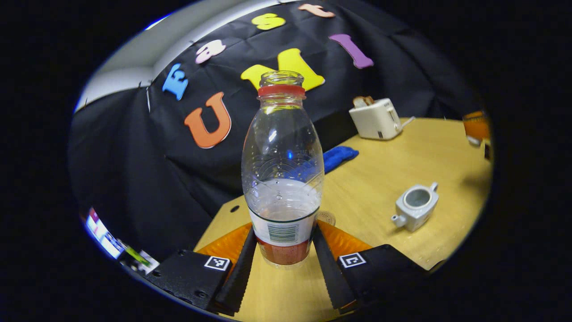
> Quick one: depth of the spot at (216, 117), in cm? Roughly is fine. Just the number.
62
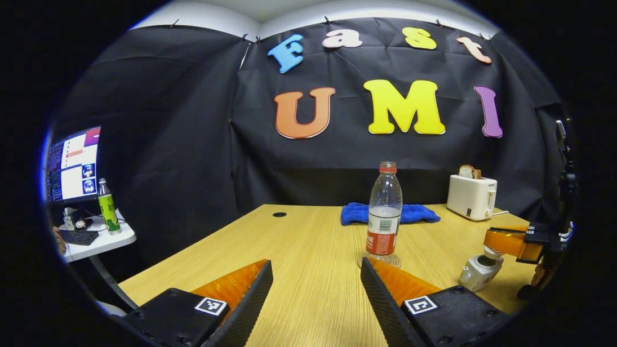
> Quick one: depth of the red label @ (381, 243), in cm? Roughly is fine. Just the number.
26
